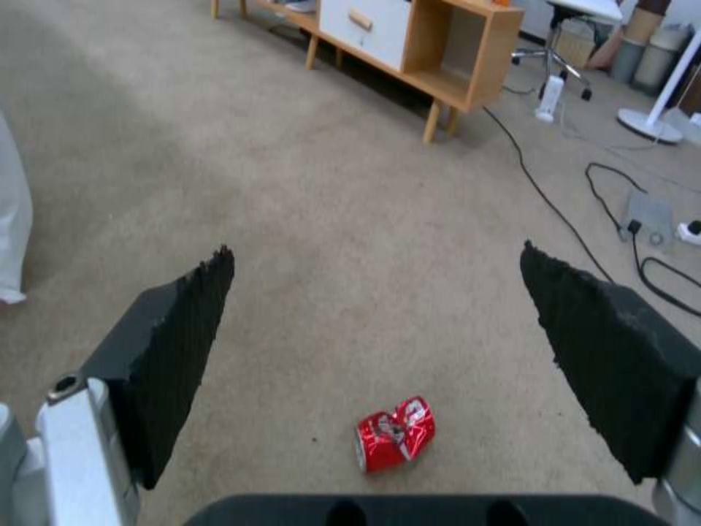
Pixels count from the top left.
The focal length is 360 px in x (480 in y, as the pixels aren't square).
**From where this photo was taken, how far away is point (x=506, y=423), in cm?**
63.6 centimetres

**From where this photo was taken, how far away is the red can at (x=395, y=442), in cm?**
53.0 centimetres

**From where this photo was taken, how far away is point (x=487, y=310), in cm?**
82.0 centimetres

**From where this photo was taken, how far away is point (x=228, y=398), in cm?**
57.9 centimetres

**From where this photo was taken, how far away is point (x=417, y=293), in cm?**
81.6 centimetres

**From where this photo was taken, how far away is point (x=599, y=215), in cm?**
122.9 centimetres

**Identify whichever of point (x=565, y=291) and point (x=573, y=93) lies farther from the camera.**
point (x=573, y=93)

